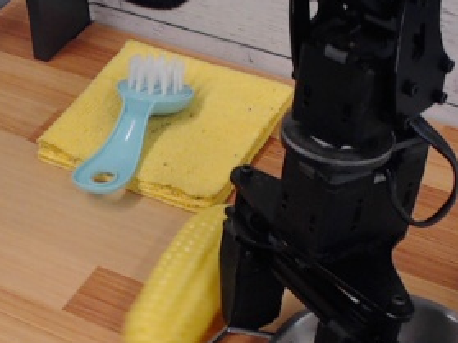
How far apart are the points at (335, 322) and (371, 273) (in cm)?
2.2
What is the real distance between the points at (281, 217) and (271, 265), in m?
0.032
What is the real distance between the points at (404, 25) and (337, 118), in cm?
4.2
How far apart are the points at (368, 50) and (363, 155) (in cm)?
3.5
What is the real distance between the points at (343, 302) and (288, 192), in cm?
4.6
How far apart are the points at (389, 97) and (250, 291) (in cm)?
12.0
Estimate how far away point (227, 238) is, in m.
0.399
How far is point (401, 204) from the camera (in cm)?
36.7
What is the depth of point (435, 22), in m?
0.318
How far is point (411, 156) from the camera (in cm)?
35.5
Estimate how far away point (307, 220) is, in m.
0.354
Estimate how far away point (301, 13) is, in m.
0.331
